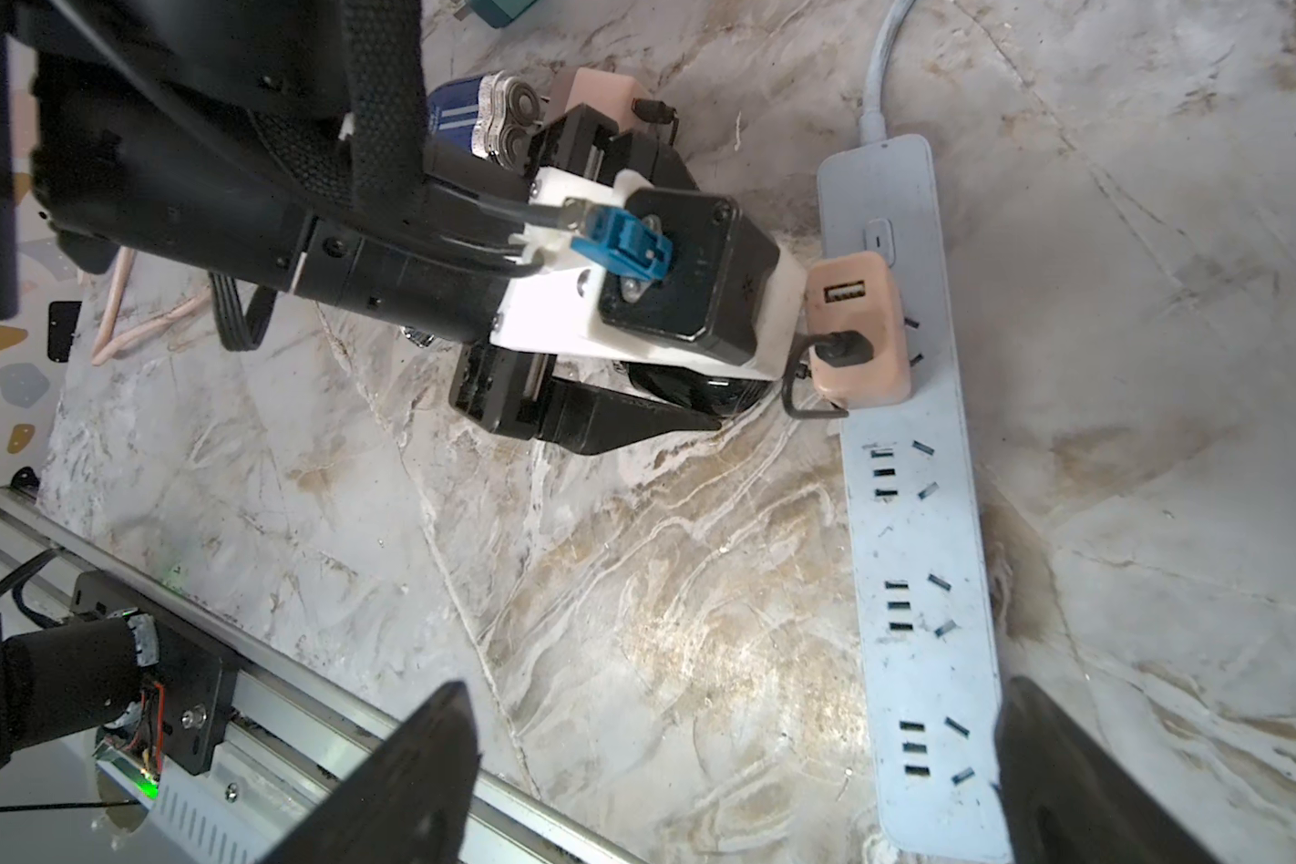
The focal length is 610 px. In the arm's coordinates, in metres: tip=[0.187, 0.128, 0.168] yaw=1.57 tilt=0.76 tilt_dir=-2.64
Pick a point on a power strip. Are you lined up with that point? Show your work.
Power strip: pixel (918, 580)
Where the gripper would land if it went straight down: (896, 589)
Offset right in the picture ≈ 0.008 m
Offset up in the picture ≈ 0.003 m
Picture right, in the arm's axes = (cos(yaw), sin(yaw)) = (cos(1.57), sin(1.57)) = (0.001, 1.000)
Picture up, in the arm's axes = (-sin(yaw), cos(yaw)) = (-1.000, 0.001)
Move = offset right * picture right + offset up * picture up = 0.008 * (0.001, 1.000) + 0.003 * (-1.000, 0.001) = (-0.003, 0.008) m
Goal = tip + move = (0.187, 0.128) + (-0.003, 0.008) = (0.184, 0.136) m
Distance to move = sqrt((-0.003)^2 + 0.008^2) = 0.009 m
Lined up (within 0.02 m)? 0.009 < 0.02, so yes
